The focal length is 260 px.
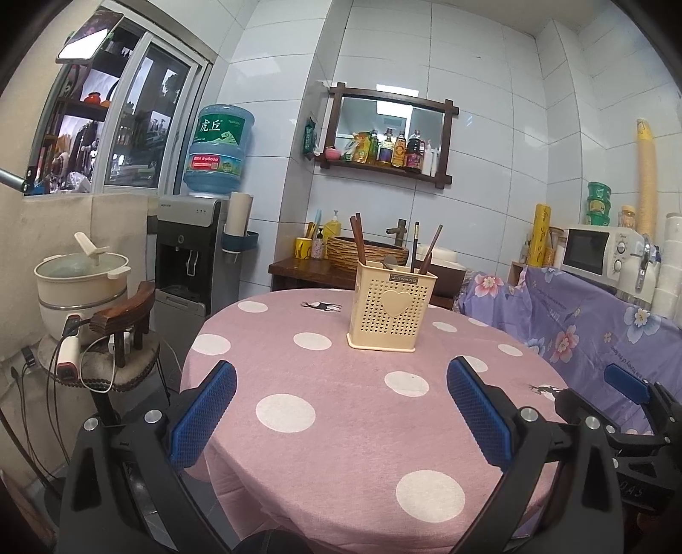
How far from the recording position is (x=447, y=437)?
10.43 inches

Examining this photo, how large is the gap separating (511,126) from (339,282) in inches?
58.82

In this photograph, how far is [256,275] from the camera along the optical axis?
119.0 cm

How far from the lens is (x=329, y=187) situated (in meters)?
1.449

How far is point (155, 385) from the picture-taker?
101.8 cm

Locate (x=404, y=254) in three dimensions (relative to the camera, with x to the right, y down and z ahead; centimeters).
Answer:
(27.9, -14.1, 113.4)

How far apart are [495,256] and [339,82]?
1458mm

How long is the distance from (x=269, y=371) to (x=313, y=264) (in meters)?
0.918

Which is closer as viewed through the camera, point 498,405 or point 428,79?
point 498,405

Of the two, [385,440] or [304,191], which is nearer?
[385,440]

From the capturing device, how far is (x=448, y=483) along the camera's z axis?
19.3cm

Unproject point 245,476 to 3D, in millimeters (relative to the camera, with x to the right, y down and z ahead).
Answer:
(-90, 177, 184)

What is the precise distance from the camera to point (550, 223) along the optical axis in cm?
118.5

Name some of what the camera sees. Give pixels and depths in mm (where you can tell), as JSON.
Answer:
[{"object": "water dispenser", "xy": [192, 252]}, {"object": "cream perforated utensil holder", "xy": [391, 310], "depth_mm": 466}, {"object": "cooking pot", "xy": [81, 281]}, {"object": "pink polka-dot cloth", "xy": [362, 418], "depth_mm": 294}]

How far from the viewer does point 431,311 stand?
796mm

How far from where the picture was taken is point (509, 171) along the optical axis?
4.133ft

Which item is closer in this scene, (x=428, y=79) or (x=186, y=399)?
(x=186, y=399)

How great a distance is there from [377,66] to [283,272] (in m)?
1.431
